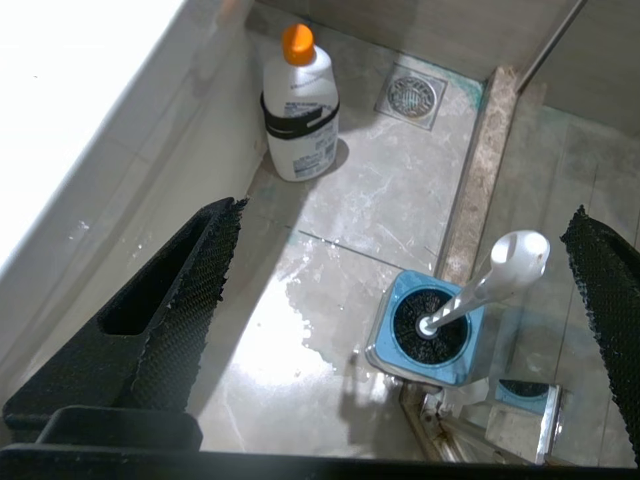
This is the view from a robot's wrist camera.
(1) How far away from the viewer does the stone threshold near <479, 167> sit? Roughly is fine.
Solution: Its depth is about 621 millimeters.
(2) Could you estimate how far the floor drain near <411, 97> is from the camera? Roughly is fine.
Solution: Roughly 704 millimeters from the viewpoint.
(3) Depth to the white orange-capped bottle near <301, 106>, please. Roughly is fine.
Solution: The camera is 472 millimeters from the white orange-capped bottle near <301, 106>.
